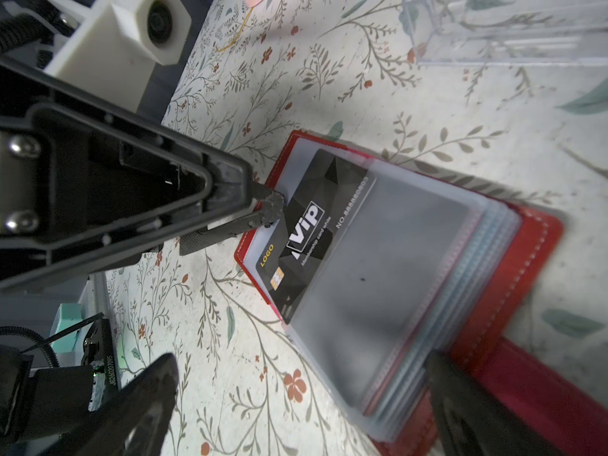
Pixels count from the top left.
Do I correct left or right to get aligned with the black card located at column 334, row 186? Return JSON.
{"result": "right"}
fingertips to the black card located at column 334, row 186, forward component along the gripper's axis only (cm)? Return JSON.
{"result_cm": 6.3}
